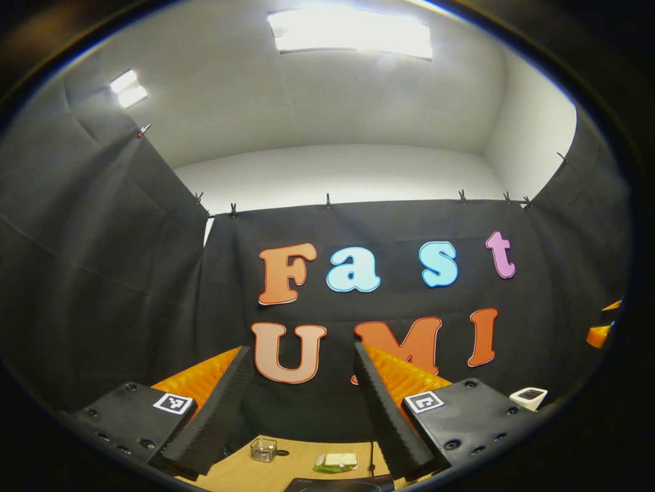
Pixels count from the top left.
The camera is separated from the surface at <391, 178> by 182 cm.
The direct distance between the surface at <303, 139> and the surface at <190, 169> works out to 156 cm.
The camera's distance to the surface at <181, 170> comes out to 227 cm.
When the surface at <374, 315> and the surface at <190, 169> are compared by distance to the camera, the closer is the surface at <374, 315>.
